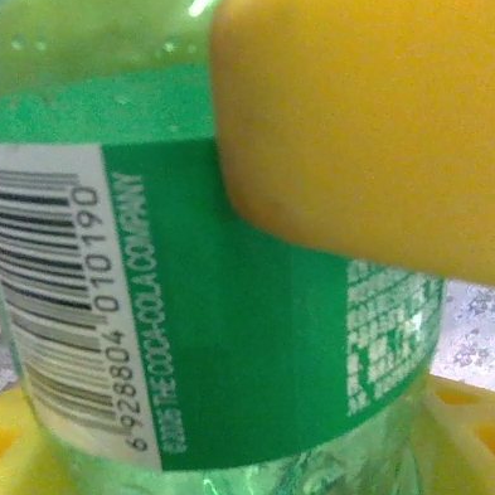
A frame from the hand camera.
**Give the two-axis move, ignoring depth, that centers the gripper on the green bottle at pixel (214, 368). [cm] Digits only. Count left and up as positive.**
[0.4, 3.4]

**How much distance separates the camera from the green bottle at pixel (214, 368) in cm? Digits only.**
5.4

